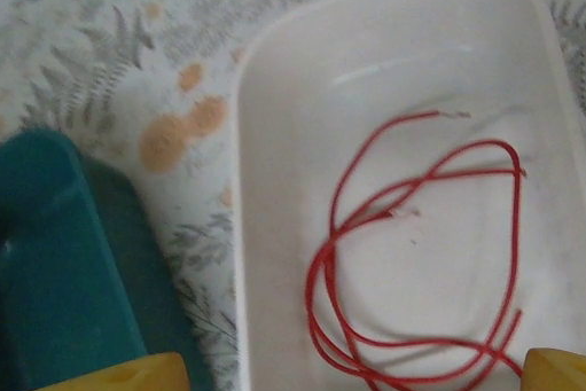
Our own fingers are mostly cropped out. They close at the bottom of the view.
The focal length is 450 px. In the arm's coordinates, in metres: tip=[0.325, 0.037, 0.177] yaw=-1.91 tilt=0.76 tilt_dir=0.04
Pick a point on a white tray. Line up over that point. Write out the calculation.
White tray: pixel (576, 158)
Spot straight below the gripper: (453, 339)
Error right in the image ~ 0.063 m
Error up in the image ~ 0.072 m
Image right, in the arm's axes = (cos(yaw), sin(yaw)) = (cos(-1.91), sin(-1.91)) = (-0.333, -0.943)
Image up, in the arm's axes = (-sin(yaw), cos(yaw)) = (0.943, -0.333)
Move = error right * image right + error up * image up = 0.063 * (-0.333, -0.943) + 0.072 * (0.943, -0.333) = (0.047, -0.083) m
New position = tip + move = (0.325, 0.037) + (0.047, -0.083) = (0.372, -0.046) m
Length of the move = sqrt(0.047**2 + (-0.083)**2) = 0.095 m
Lined up before the move (within 0.02 m)? 0.095 >= 0.02, so no
